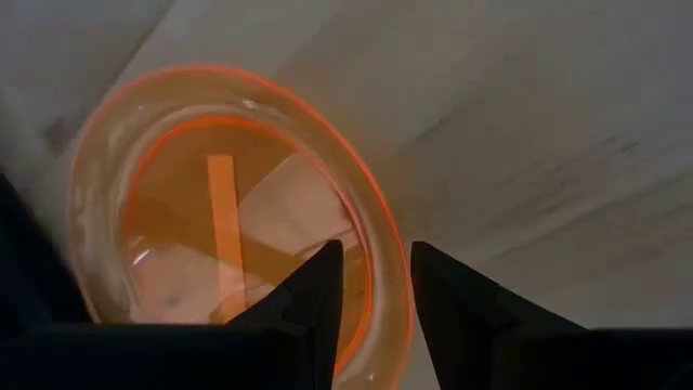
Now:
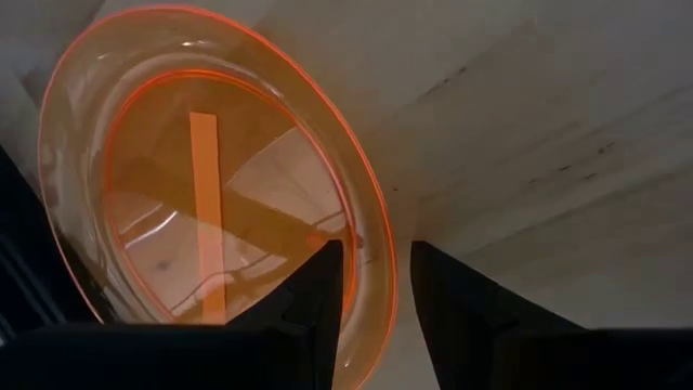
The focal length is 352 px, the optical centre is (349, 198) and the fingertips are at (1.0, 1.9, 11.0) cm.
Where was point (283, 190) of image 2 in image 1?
[298, 223]
